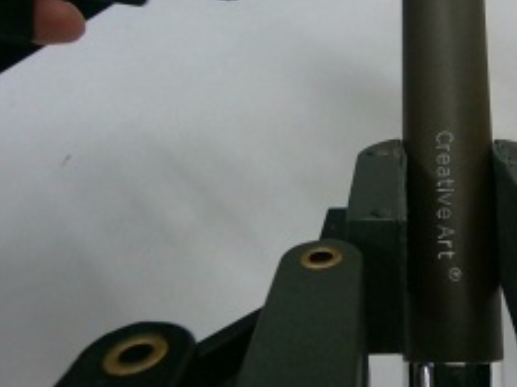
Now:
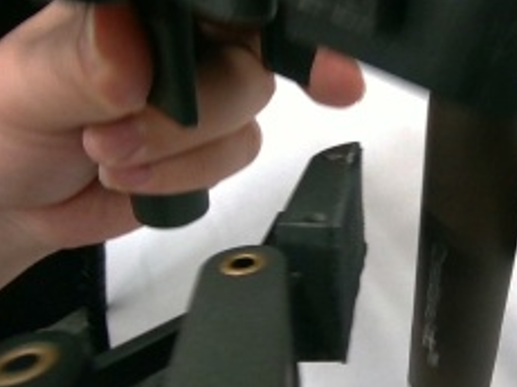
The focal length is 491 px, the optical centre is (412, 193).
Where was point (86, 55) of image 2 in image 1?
out of view
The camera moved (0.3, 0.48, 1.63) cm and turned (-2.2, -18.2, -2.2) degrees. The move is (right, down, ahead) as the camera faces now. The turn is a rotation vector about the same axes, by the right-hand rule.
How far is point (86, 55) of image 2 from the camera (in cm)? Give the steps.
In image 1: out of view, so can't triangulate
Depth ≈ 9.3 cm
